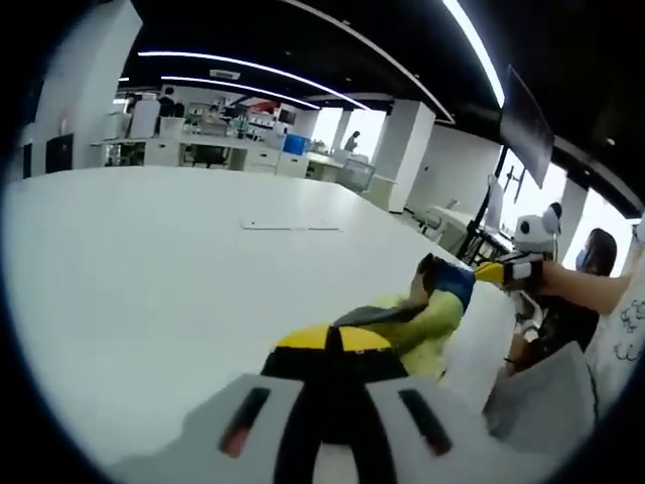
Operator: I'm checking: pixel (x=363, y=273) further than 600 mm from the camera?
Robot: No.
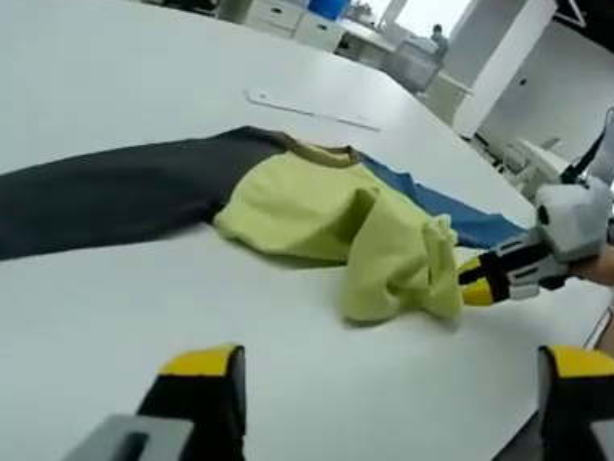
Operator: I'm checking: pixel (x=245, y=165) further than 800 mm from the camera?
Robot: No.
